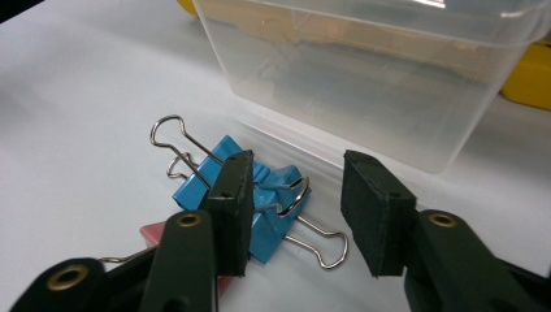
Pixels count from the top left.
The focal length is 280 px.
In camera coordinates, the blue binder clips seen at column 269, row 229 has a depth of 12 cm.
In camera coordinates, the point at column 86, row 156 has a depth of 19 cm.
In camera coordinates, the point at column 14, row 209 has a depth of 17 cm.
